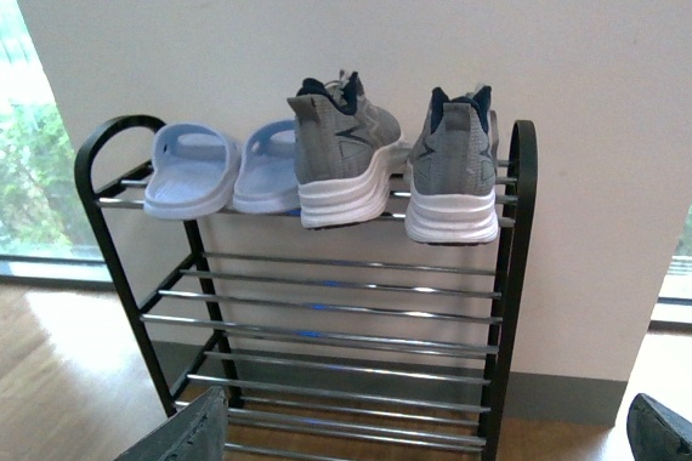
[request] What's the remaining forward stroke to the sneaker located at [352, 148]? No need to be exact.
[reply] About 0.41 m along the axis.
[request] Is the sneaker located at [352, 148] leftward or rightward of the gripper?
[reply] Pretty sure it's left.
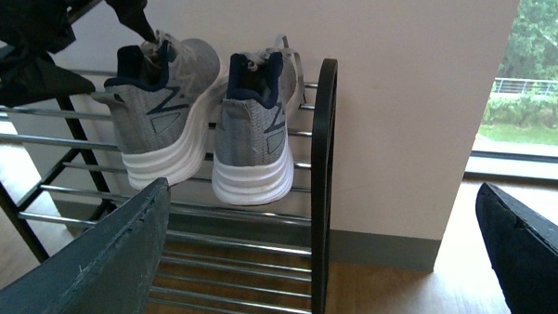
[request] What's the remaining forward stroke to the sneaker located at [166, 90]? No need to be exact.
[reply] About 0.24 m along the axis.
[request] Is the sneaker located at [166, 90] leftward or rightward of the gripper?
[reply] Pretty sure it's left.
